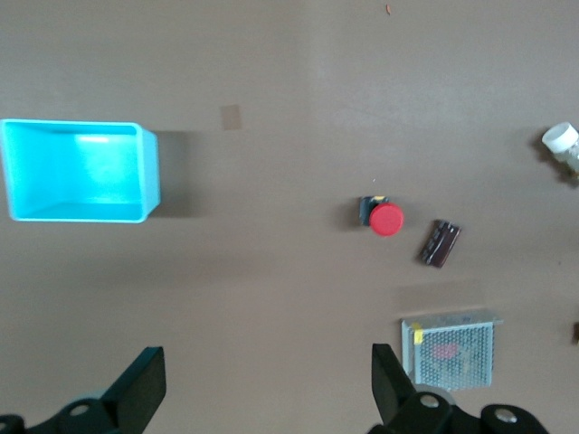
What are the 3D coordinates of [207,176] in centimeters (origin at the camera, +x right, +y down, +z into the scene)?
(-10.8, -5.6, 44.7)

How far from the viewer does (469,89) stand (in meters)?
0.439

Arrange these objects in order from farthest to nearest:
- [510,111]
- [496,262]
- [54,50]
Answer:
1. [496,262]
2. [510,111]
3. [54,50]

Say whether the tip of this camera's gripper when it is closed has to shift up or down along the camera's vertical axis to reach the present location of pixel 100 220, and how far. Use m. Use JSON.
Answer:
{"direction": "up", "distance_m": 0.063}

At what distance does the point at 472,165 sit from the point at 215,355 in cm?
43.8

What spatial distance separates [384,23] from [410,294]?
1.158ft

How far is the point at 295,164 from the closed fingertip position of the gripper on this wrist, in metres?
0.315

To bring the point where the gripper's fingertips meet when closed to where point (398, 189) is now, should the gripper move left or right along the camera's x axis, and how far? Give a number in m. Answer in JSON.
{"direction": "right", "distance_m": 0.150}

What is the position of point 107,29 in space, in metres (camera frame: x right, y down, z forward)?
(-0.216, -0.224, 0.406)

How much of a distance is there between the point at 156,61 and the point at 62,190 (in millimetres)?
200

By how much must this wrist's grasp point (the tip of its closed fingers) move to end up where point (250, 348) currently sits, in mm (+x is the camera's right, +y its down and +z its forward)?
(-50, 120, 334)

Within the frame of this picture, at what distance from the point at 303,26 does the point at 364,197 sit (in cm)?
22.1

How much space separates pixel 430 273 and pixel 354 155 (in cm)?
19.7

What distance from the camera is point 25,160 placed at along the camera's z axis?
0.388m

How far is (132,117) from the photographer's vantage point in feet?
1.405

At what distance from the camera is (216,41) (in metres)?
0.414

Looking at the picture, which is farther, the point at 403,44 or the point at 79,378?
the point at 79,378

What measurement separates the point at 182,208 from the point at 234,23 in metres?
0.233

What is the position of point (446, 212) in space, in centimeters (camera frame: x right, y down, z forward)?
(20.8, -1.2, 47.0)

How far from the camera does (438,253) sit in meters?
0.460

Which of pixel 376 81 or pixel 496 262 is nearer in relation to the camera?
pixel 376 81

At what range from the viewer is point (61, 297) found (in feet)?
1.543

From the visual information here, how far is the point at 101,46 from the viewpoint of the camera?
41.0 cm

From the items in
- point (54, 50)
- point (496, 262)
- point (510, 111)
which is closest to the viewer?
point (54, 50)

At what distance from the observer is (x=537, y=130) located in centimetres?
45.3

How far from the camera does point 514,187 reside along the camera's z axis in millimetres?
467

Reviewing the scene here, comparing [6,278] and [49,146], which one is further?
[6,278]
